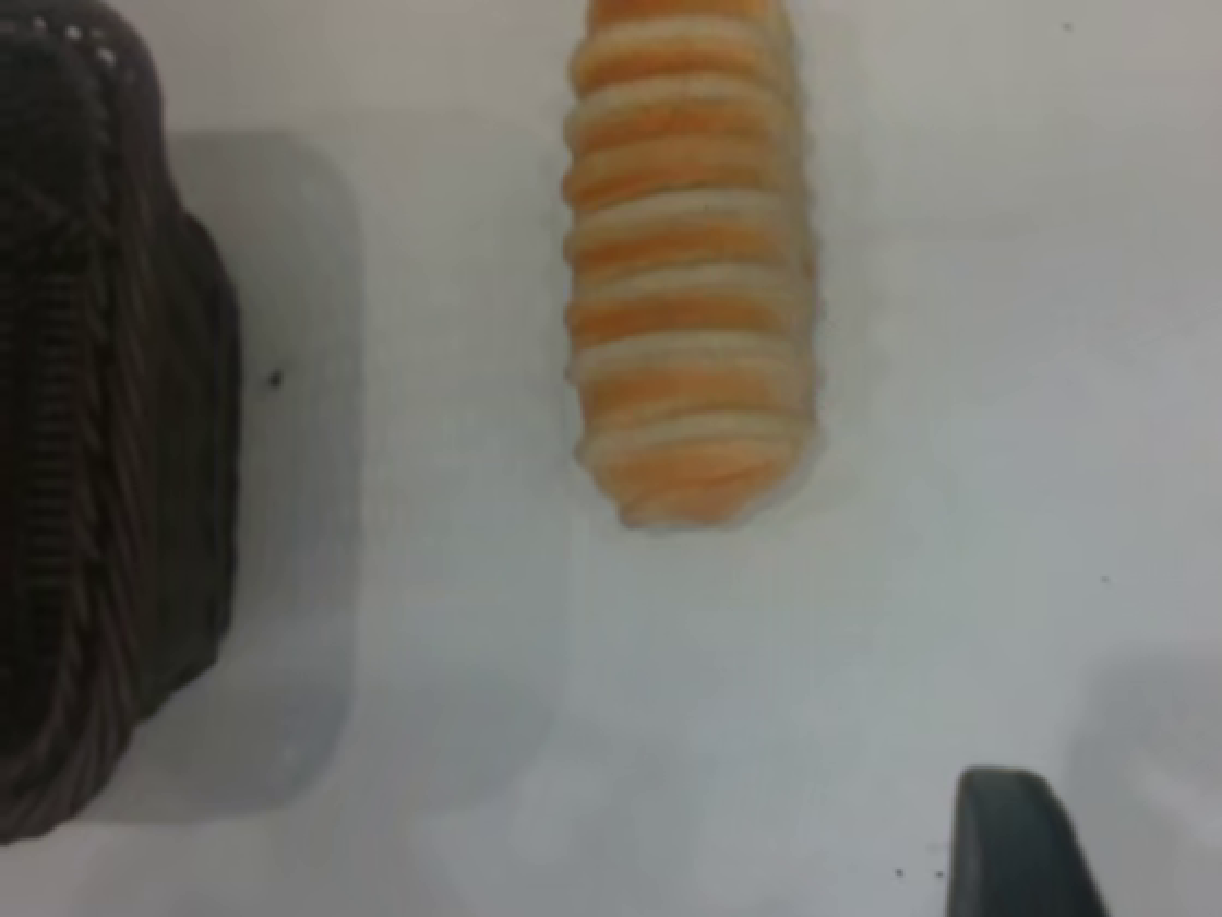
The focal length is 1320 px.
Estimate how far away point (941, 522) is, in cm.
33.7
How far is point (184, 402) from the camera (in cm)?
33.6
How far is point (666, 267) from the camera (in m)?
0.323
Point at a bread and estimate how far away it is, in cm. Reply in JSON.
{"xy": [690, 315], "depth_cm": 32.0}
